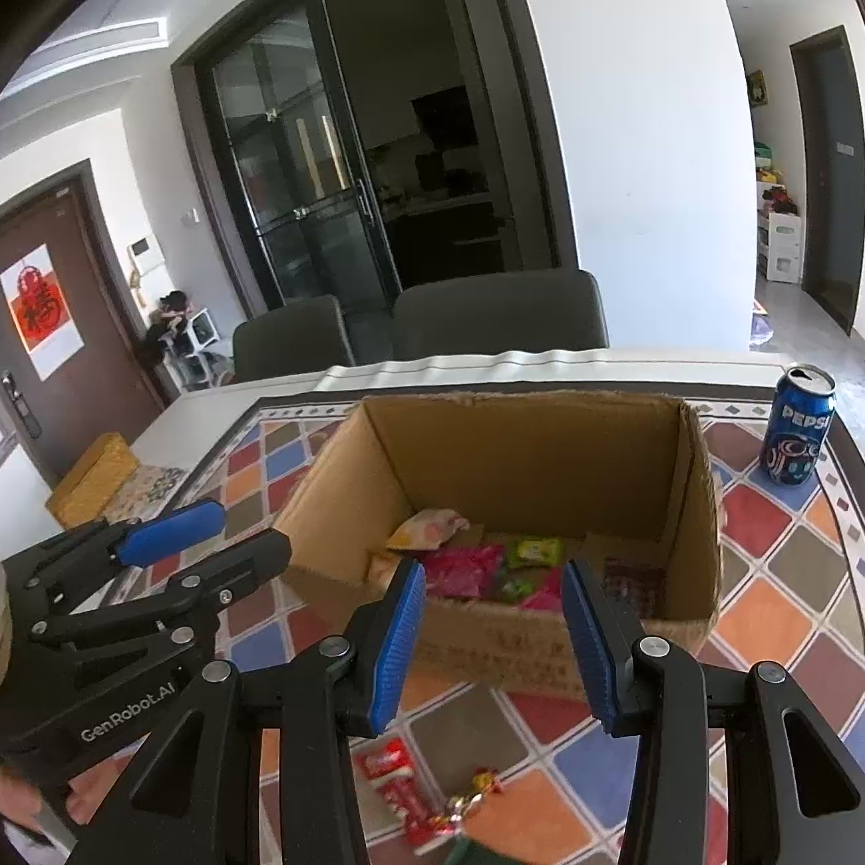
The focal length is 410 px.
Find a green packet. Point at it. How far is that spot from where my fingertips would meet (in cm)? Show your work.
Where the fingertips would meet: at (496, 571), depth ≈ 12.9 cm
Green packet: at (529, 551), depth ≈ 32.0 cm
Forward = object depth - fingertip depth = 32.0 - 12.9 = 19.1 cm
Right of the fingertips ≈ 2.8 cm
Down from the fingertips ≈ 3.8 cm
Distance = √(forward² + right² + down²) = √(19.1² + 2.8² + 3.8²) = 19.7 cm
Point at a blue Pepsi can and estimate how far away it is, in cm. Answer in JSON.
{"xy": [803, 406], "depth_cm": 27.4}
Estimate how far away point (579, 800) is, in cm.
18.7
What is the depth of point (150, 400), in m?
1.704
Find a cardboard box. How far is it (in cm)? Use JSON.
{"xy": [611, 472], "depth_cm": 27.5}
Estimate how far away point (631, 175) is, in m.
0.944
